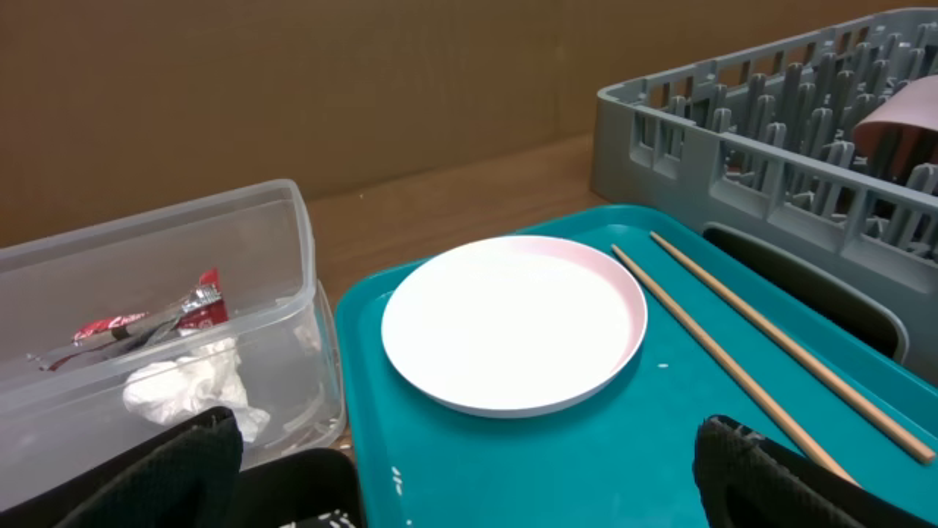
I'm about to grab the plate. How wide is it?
approximately 183 mm

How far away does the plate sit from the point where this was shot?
approximately 346 mm

